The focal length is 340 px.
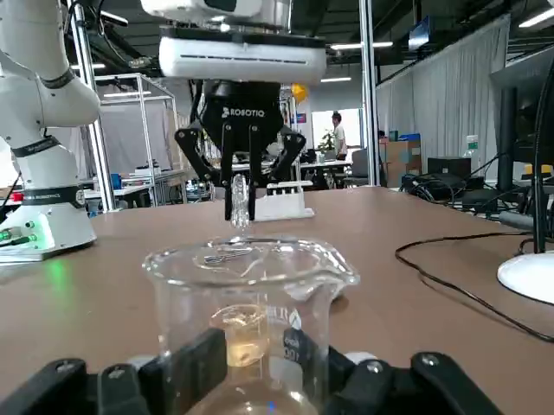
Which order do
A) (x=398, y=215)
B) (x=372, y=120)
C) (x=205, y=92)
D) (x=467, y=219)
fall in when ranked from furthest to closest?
(x=372, y=120) > (x=398, y=215) > (x=467, y=219) > (x=205, y=92)

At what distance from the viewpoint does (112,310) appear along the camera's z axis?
45.0 centimetres

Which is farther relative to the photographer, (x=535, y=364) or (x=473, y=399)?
(x=535, y=364)

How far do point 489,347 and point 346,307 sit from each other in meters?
0.150

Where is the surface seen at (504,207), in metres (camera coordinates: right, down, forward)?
(0.599, -0.005, 0.881)

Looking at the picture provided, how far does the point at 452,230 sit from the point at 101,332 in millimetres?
654

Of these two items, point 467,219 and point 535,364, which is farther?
point 467,219

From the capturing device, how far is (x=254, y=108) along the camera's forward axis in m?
0.289

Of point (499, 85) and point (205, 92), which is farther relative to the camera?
point (499, 85)

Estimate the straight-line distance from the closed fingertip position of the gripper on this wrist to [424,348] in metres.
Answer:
0.226

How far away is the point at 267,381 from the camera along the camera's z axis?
11.7 cm

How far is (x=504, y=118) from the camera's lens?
41.24 inches

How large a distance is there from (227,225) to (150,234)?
207mm

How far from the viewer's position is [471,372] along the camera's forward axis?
276 mm

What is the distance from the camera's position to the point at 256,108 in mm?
290

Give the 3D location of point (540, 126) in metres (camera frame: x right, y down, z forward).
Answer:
(0.324, -0.102, 0.411)

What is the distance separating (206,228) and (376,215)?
0.460m

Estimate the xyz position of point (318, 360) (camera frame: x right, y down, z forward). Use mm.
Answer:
(13, 48, 105)

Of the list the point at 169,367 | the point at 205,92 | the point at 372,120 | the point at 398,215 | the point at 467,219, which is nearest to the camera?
the point at 169,367

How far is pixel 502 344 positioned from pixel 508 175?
90.6cm

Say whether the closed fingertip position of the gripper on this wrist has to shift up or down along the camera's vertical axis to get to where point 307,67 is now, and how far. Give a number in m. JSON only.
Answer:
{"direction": "up", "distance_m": 0.155}

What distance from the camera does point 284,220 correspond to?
92.9cm

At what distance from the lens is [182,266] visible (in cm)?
14.3

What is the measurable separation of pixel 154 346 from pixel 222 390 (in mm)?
272

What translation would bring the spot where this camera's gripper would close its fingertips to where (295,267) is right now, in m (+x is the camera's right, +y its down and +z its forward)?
(0.017, -0.027, 0.004)

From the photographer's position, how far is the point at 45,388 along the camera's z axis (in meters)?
0.088

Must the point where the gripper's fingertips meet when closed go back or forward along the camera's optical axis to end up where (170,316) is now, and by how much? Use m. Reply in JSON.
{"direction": "back", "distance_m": 0.037}
